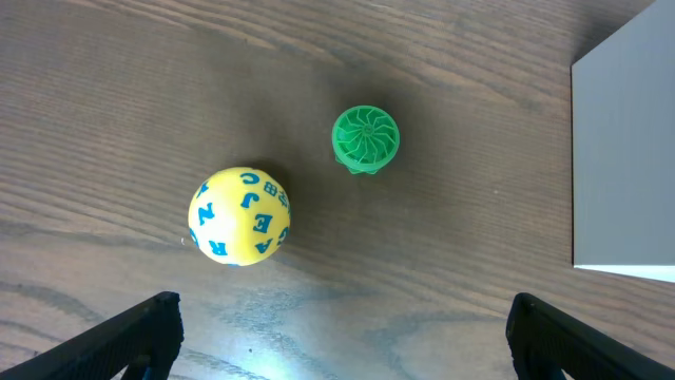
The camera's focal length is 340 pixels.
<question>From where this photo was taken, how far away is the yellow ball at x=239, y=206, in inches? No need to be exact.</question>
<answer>It's 8 in away.</answer>
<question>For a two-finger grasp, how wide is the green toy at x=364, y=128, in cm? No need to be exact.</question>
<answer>About 5 cm, judging by the image.</answer>
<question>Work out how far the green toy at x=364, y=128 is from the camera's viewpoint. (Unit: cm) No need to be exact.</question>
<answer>Looks like 26 cm.</answer>
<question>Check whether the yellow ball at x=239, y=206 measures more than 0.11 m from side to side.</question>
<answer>no</answer>
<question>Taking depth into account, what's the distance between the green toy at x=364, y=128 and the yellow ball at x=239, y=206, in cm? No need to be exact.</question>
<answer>They're about 11 cm apart.</answer>
